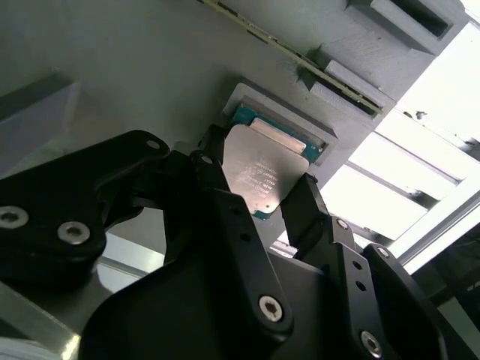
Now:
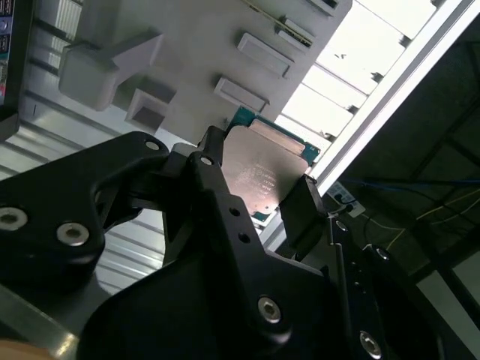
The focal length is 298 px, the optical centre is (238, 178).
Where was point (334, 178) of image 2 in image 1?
hidden
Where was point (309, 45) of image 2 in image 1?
[373, 113]
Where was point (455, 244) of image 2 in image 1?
[476, 268]
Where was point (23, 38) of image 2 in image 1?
out of view
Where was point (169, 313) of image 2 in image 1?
on the gripper
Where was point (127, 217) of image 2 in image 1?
on the gripper
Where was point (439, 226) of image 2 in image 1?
[459, 250]
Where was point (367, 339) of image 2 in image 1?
on the gripper
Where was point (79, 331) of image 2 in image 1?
on the gripper
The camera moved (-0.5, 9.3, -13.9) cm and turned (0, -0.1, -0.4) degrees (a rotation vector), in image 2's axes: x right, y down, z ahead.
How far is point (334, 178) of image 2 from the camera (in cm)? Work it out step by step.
In image 1: hidden, so can't triangulate
Depth by eye ≈ 37.5 cm
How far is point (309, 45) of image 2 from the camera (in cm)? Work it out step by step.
In image 1: (373, 113)
Lens distortion: small
Without the rotation = (373, 113) rotated by (0, 0.1, 0.4) degrees = (374, 114)
Disparity in y = 114 - 45 = 69 px
Pixels from centre = 114 - 178 = -64 px
Depth = (focal length * move down - pixels from centre * move ahead) / disparity = (298 * 9.3 - (-64) * (-13.9)) / 69 = (2771.4 - 889.6) / 69 = 1881.8 / 69 = 27.3 cm
